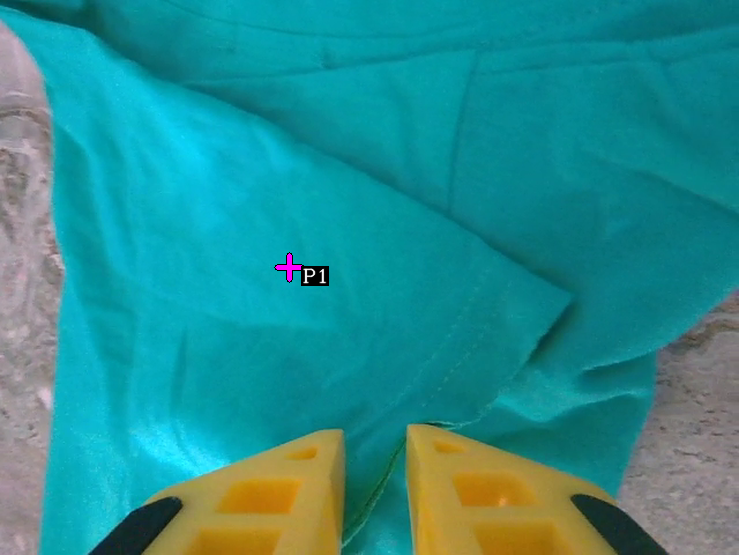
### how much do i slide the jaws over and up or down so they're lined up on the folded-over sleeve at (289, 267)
Left 0.025 m; up 0.017 m.

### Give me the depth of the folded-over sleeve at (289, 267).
0.136 m.

